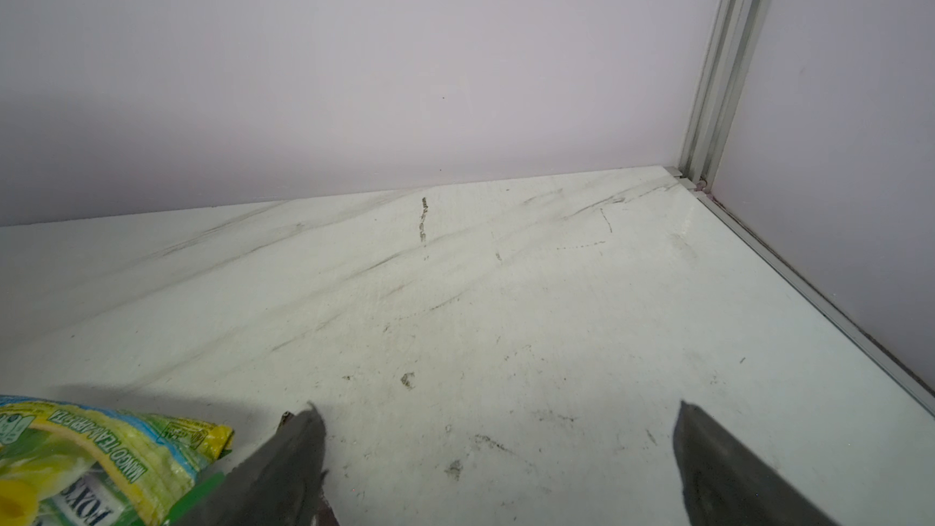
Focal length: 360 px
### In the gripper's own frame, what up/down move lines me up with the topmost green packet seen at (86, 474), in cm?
You'd move 6.9 cm down.

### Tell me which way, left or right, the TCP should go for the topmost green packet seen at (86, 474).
The answer is left.

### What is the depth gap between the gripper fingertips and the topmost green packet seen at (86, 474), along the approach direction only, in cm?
Around 3.0 cm to go.

